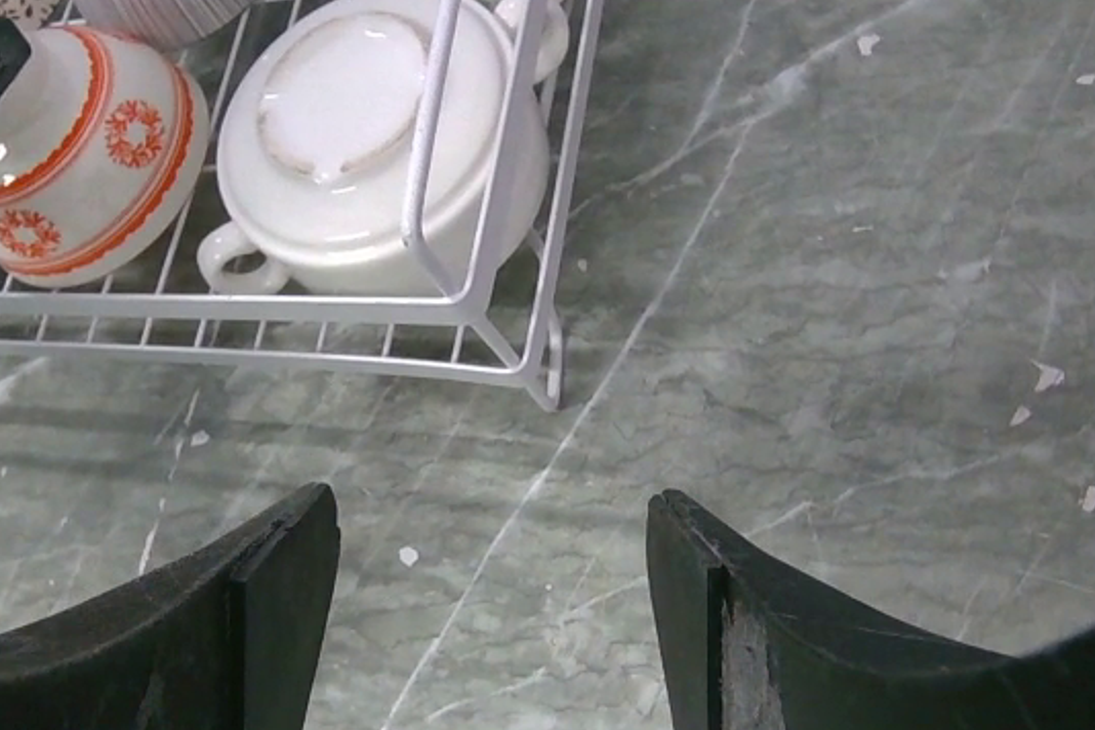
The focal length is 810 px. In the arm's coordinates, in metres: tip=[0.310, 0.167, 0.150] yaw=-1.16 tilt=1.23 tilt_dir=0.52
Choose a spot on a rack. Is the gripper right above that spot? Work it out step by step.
Rack: at (152, 310)
Where the gripper would land: (632, 583)
Gap right in the picture ≈ -0.126 m
Gap up in the picture ≈ 0.072 m
Picture right, in the arm's axes = (cos(yaw), sin(yaw)) = (cos(-1.16), sin(-1.16)) = (0.399, -0.917)
Picture up, in the arm's axes = (-sin(yaw), cos(yaw)) = (0.917, 0.399)
Move = gap right × picture right + gap up × picture up = -0.126 × (0.399, -0.917) + 0.072 × (0.917, 0.399) = (0.016, 0.144) m
Target = tip + move = (0.310, 0.167) + (0.016, 0.144) = (0.326, 0.311) m
Distance to move = √(0.016² + 0.144²) = 0.145 m
Lined up (within 0.02 m)? 0.145 ≥ 0.02, so no
